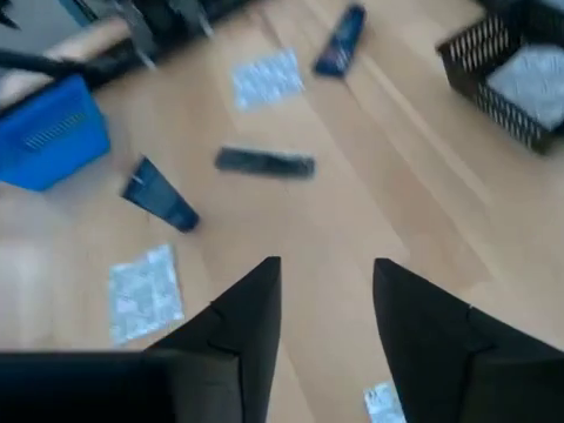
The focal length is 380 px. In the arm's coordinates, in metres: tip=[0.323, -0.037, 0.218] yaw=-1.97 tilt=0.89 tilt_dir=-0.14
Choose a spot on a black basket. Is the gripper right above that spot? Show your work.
Black basket: at (528, 22)
Spot straight below the gripper: (396, 366)
Offset right in the image ≈ 0.175 m
Offset up in the image ≈ 0.322 m
Image right, in the arm's axes = (cos(yaw), sin(yaw)) = (cos(-1.97), sin(-1.97)) = (-0.389, -0.921)
Image up, in the arm's axes = (-sin(yaw), cos(yaw)) = (0.921, -0.389)
Move = offset right · image right + offset up · image up = 0.175 · (-0.389, -0.921) + 0.322 · (0.921, -0.389) = (0.228, -0.286) m
New position = tip + move = (0.323, -0.037) + (0.228, -0.286) = (0.551, -0.323) m
Length of the move = √(0.228² + (-0.286)²) = 0.366 m
Lined up (within 0.02 m)? 0.366 ≥ 0.02, so no
